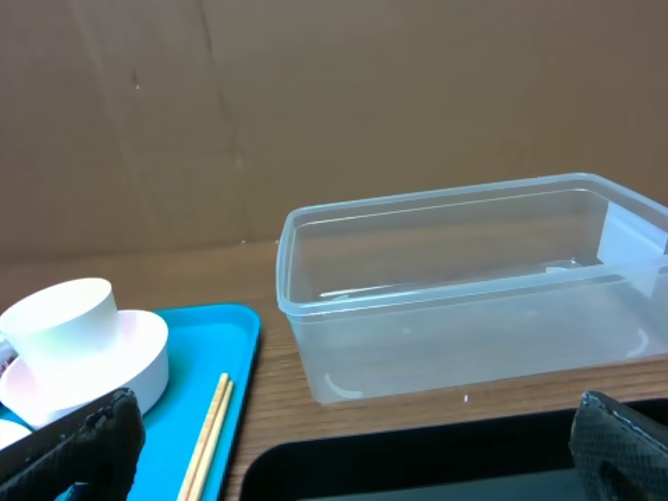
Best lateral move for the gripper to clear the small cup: right.
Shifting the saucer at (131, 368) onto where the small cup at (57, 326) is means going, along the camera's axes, 33 mm to the left, 39 mm up and 38 mm back.
